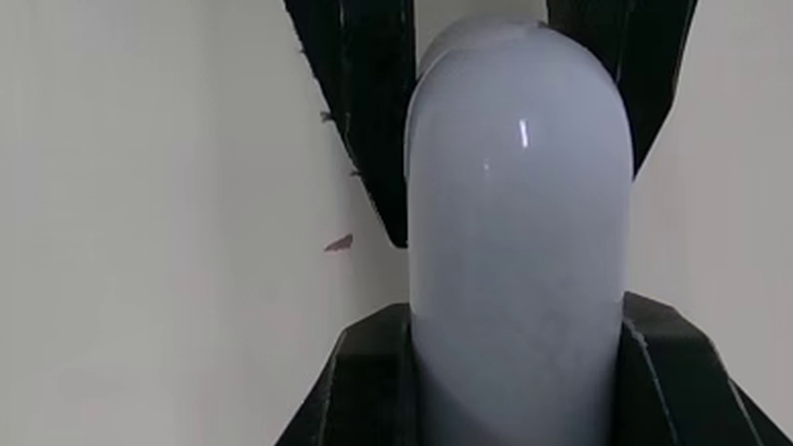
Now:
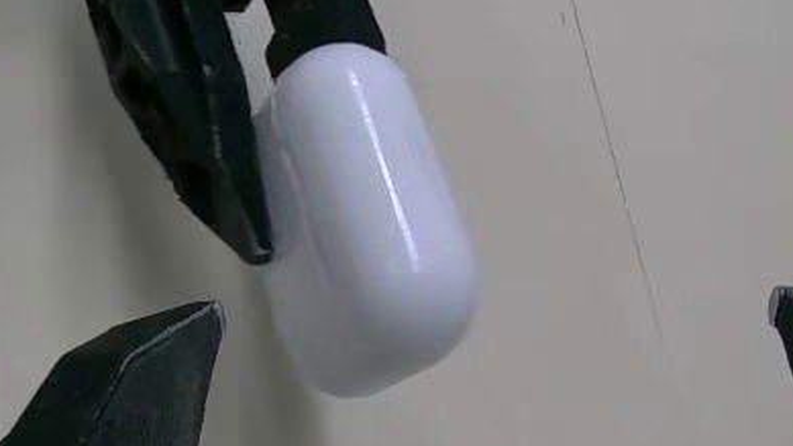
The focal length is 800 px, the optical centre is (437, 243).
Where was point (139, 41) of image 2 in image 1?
moved
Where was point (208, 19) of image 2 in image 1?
moved
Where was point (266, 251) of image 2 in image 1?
moved
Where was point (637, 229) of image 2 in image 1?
out of view
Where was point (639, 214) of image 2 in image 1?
out of view
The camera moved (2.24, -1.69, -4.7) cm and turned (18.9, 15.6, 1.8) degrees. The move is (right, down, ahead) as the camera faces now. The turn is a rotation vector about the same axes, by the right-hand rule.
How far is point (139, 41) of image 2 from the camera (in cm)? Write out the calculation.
Same point in image 1: it moved, so can't triangulate
Depth by eye ≈ 12.7 cm
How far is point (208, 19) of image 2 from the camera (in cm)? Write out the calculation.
Same point in image 1: it moved, so can't triangulate
Depth by eye ≈ 13.5 cm
